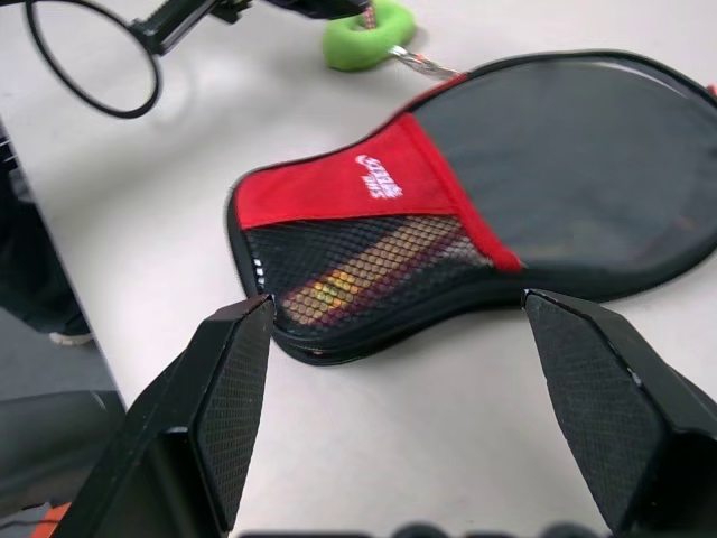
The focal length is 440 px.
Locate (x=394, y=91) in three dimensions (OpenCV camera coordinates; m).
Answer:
(0.030, -0.124, 0.309)

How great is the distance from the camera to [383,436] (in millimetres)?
195

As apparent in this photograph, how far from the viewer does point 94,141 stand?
1.036ft

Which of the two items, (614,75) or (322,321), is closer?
(322,321)

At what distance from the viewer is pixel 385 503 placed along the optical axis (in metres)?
0.181

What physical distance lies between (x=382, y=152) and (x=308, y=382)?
13.1 centimetres

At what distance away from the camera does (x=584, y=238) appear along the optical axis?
220 mm

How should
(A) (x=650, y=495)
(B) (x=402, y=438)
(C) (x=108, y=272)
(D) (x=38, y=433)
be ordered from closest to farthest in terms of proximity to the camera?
(A) (x=650, y=495)
(B) (x=402, y=438)
(C) (x=108, y=272)
(D) (x=38, y=433)

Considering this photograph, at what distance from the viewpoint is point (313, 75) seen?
0.328 m

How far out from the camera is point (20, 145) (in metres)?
0.322

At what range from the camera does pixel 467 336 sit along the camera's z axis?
0.212 metres

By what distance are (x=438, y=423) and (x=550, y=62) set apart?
0.238 metres

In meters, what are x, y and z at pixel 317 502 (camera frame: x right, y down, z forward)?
(-0.015, 0.099, 0.185)

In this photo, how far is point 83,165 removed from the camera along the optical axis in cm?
30.7

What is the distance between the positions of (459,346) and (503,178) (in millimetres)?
99

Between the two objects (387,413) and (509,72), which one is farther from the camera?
(509,72)

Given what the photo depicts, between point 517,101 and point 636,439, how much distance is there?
0.251 metres
